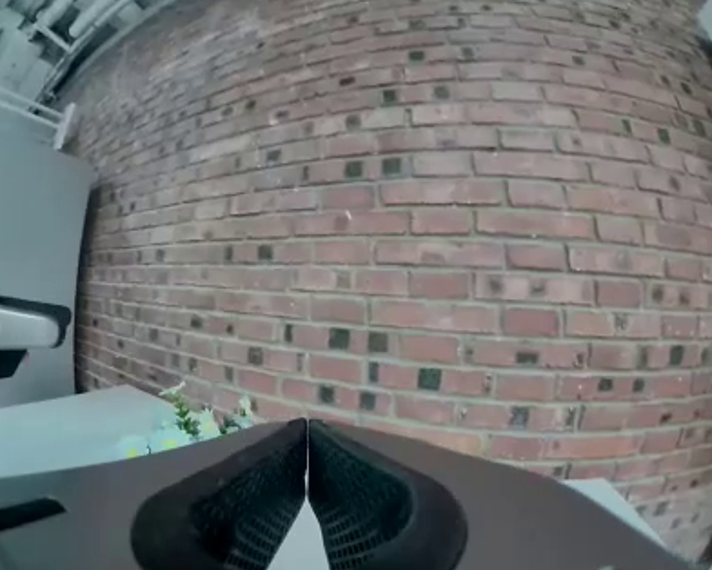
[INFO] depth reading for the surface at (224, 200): 24.5 in
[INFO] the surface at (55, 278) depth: 23.7 in
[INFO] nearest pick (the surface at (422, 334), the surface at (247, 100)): The surface at (422, 334)
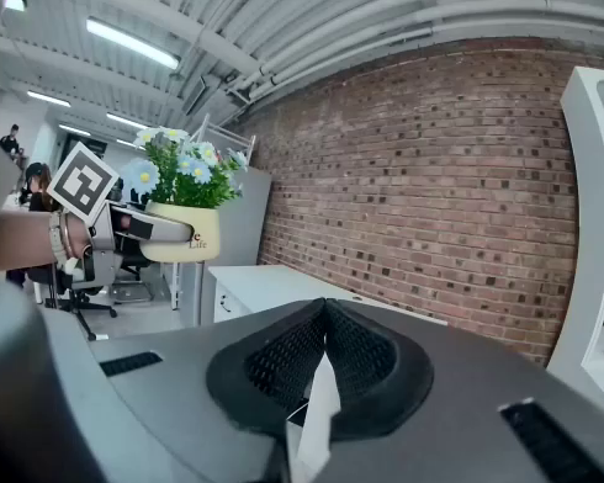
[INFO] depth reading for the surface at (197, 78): 78.6 in
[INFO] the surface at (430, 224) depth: 32.1 in
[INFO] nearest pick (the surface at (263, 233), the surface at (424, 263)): The surface at (424, 263)
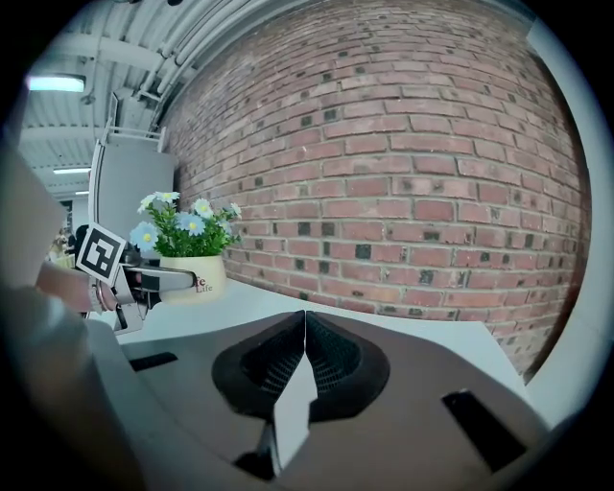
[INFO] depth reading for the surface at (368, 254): 14.7 in
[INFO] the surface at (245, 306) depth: 16.6 in
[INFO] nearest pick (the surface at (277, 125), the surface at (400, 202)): The surface at (400, 202)
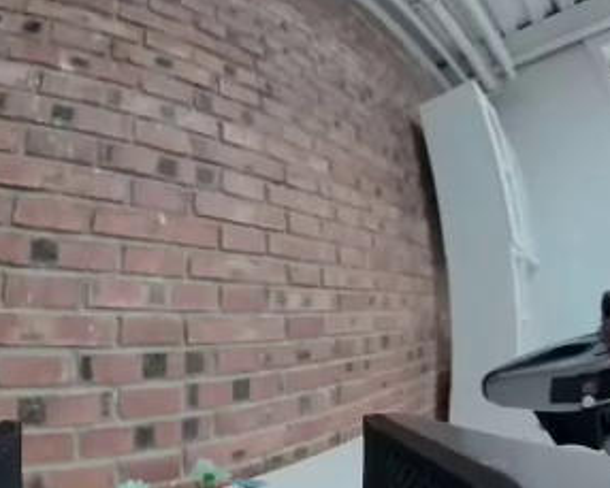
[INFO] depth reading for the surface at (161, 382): 17.9 in
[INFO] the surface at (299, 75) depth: 35.9 in
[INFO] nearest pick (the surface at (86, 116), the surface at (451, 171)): The surface at (86, 116)
